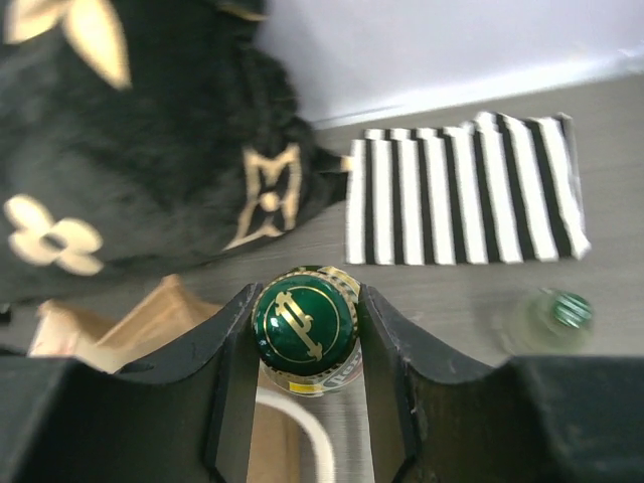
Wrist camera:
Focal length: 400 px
> When you look at this picture and think about how far things are from the camera, which would you say is nearer, the bag at (159,155) or the black-and-white striped cloth?
[A] the bag
[B] the black-and-white striped cloth
[A]
> How far does the black-and-white striped cloth extend at its longest?
[A] 102mm
[B] 489mm
[C] 290mm
[D] 173mm
[C]
> Range to the cream strap handle?
[A] 349mm
[B] 1016mm
[C] 595mm
[D] 1733mm
[A]
> Measure the black-and-white striped cloth at (484,190) to the bag at (159,155), straight line.
[A] 768mm
[B] 396mm
[B]
